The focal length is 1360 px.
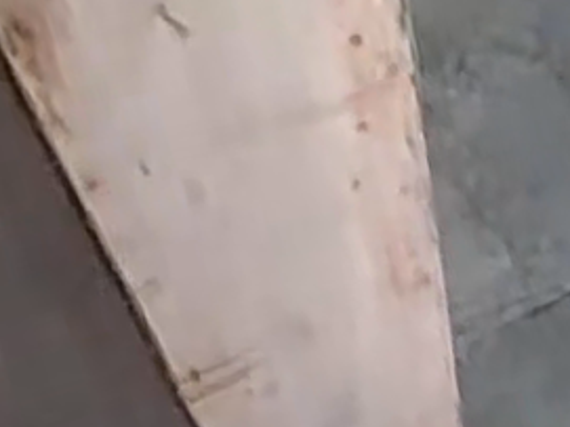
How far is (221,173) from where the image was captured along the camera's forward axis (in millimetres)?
699

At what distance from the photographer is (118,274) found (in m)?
0.733

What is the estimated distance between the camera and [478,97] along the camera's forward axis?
1.967 meters

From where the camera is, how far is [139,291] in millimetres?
749

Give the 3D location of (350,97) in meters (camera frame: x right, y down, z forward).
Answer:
(0.033, -0.059, 0.695)

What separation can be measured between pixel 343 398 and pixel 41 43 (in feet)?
1.385

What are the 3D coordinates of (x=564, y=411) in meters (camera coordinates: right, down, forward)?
(0.376, 0.268, 1.800)

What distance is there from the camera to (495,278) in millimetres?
1899

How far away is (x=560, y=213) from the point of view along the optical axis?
6.329 ft

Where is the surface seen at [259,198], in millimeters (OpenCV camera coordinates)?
(-13, -8, 727)

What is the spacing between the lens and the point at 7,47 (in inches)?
23.03

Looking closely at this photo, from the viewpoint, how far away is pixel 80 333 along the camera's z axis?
79.8cm

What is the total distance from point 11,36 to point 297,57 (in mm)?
141

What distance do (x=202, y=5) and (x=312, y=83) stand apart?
0.292 ft

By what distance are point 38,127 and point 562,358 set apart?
4.342 feet

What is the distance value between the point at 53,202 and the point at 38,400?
0.583 feet

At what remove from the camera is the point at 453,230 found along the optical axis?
6.353ft

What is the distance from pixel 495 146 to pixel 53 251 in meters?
1.307
